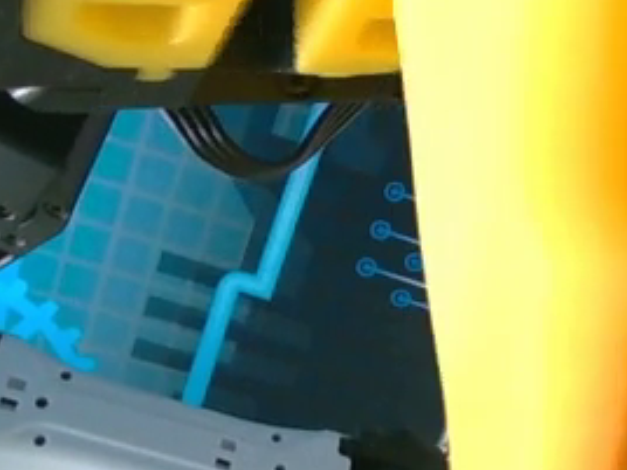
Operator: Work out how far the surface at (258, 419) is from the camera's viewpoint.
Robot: Approx. 34.1 inches.
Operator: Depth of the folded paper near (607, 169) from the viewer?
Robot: Approx. 1.9 inches.
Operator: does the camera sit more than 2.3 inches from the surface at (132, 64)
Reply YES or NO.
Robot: YES.
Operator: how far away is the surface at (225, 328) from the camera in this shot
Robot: Approx. 32.9 inches.
